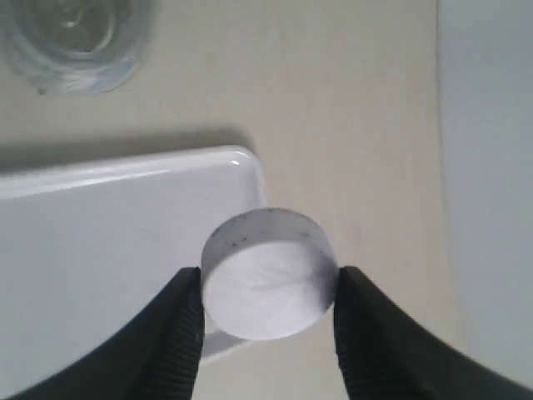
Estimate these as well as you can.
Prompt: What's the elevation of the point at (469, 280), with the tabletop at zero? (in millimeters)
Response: About 36 millimetres.

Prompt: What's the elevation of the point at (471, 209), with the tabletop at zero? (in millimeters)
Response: About 45 millimetres.

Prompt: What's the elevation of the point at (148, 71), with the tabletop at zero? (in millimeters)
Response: About 0 millimetres.

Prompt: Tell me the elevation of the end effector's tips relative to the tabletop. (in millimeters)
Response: About 255 millimetres.

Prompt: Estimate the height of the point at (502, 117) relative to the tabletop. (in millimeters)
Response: About 88 millimetres.

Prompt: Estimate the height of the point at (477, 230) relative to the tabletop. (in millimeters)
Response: About 53 millimetres.

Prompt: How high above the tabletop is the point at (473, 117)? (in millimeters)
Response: About 52 millimetres.

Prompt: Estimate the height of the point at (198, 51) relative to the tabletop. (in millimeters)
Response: About 0 millimetres.

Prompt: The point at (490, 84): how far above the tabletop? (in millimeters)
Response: About 73 millimetres.

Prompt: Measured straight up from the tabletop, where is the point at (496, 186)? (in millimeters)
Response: About 80 millimetres.

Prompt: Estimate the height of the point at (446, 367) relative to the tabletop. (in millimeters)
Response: About 313 millimetres.

